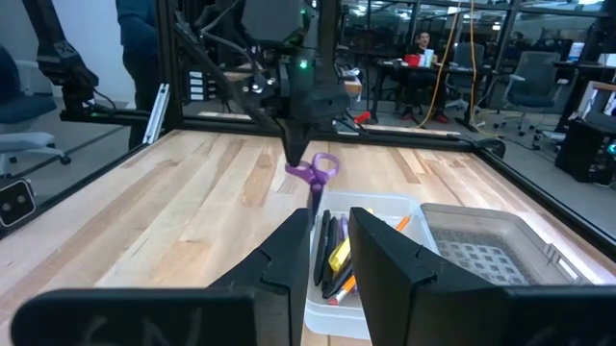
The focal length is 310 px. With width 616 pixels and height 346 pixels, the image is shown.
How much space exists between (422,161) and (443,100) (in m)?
3.19

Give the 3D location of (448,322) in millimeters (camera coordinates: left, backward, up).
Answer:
(-23, -50, -24)

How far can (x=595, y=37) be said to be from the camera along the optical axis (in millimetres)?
3125

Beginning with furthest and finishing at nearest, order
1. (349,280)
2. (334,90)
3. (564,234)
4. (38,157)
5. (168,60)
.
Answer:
1. (38,157)
2. (168,60)
3. (564,234)
4. (334,90)
5. (349,280)

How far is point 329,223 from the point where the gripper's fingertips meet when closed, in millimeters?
306

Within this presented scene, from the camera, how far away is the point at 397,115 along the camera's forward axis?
139.48 inches

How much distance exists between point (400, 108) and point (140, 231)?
353.6 cm

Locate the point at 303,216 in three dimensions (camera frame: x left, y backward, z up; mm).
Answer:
(1, -96, -13)

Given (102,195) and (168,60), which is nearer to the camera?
(102,195)

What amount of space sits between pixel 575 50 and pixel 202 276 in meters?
4.33

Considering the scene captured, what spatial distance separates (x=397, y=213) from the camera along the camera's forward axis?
43.5cm

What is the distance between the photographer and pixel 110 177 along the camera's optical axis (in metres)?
0.52

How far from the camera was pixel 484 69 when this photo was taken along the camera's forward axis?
3.26m

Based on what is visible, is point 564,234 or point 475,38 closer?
point 564,234

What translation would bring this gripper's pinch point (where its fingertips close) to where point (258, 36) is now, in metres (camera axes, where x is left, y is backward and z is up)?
(0.062, -0.210, 0.160)

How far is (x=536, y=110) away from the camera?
3288 millimetres

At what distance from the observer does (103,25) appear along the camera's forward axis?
3.03m

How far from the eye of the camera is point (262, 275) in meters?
0.06

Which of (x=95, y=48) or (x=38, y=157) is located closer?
(x=38, y=157)

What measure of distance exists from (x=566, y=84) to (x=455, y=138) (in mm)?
3452

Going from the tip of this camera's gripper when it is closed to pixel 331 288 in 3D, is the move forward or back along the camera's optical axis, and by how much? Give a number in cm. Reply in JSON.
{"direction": "forward", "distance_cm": 19.4}

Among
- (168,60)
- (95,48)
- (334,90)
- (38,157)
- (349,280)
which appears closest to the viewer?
(349,280)

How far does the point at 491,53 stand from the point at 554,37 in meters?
0.68

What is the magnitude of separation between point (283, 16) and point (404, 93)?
136.10 inches

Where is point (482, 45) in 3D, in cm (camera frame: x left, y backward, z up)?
(-182.4, -323.7, 134.7)

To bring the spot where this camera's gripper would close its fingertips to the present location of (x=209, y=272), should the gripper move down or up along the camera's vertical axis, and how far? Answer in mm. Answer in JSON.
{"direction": "down", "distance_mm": 86}

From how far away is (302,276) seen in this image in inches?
2.86
